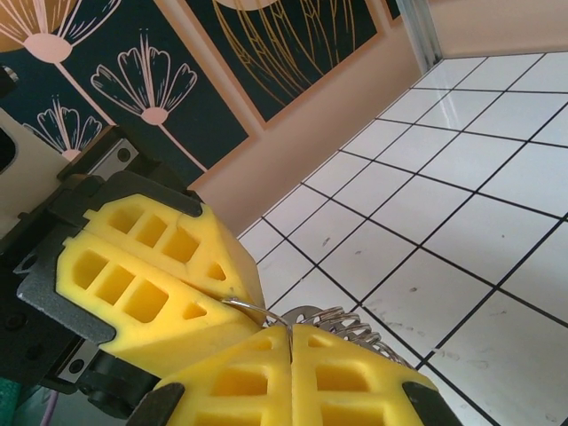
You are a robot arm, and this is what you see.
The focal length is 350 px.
How much further from the camera does the surface at (180, 82) appear to be than the surface at (480, 315)?
A) 27.8cm B) 15.3cm C) 50.4cm D) 8.4cm
A) 27.8cm
How much further from the camera does the surface at (166, 22) appear to be than the surface at (453, 345)?
A) 36.9cm B) 24.6cm
B) 24.6cm
what is the distance from camera to the surface at (334, 173) minus the distance to the surface at (466, 277)
A) 46.3cm B) 76.7cm C) 27.9cm D) 16.8cm
C) 27.9cm
Along the viewing direction, how far away is the surface at (323, 13)?
A) 286.9cm B) 67.0cm C) 138.7cm
B) 67.0cm
Can you measure the surface at (334, 173) to the surface at (323, 13)?
A) 69.1cm B) 31.4cm
B) 31.4cm
Between the surface at (466, 277) and the surface at (166, 22), what's the distance?
A) 177.2cm B) 57.4cm C) 32.6cm D) 100.8cm
B) 57.4cm
